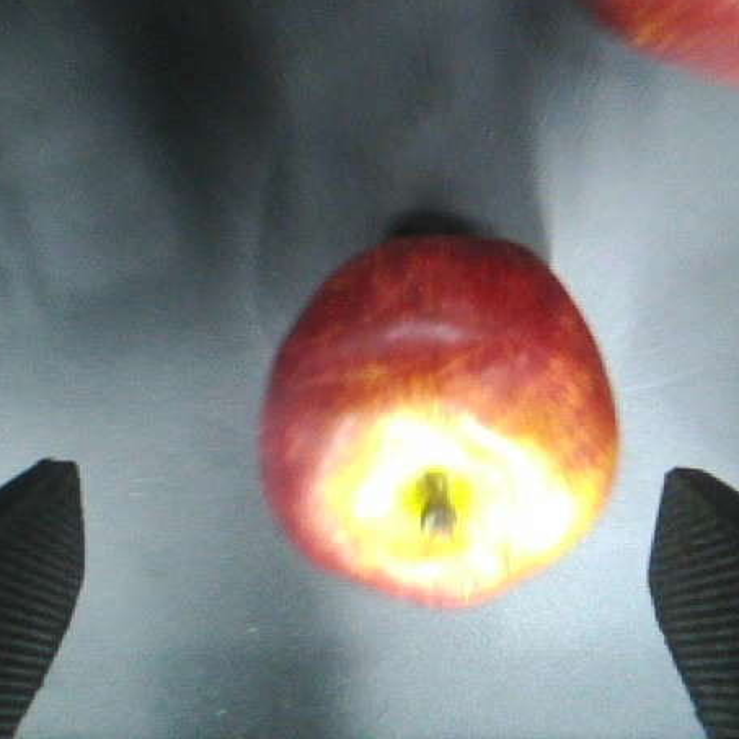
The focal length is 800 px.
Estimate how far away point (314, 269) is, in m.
0.223
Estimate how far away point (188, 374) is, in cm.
23.7
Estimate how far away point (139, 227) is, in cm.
22.1
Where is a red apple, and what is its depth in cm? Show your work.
Position in the image: (439, 423)
Edges: (439, 237), (439, 606)
Size in pixels = 606 - 237 = 369 px
Physical size ≈ 7.3 cm
Depth = focal length × physical size / size in pixels = 800 × 7.3 / 369 = 15.8 cm
